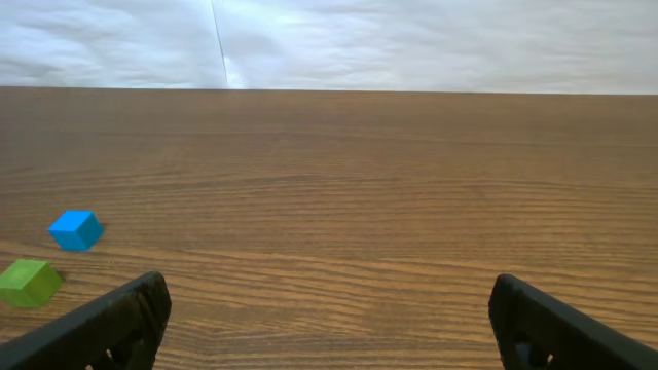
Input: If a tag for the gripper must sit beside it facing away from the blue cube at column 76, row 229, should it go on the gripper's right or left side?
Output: right
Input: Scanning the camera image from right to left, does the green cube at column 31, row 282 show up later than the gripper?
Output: yes
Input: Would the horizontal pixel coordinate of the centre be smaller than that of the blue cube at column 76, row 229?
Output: no
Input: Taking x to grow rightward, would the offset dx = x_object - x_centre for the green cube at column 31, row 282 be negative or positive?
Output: negative
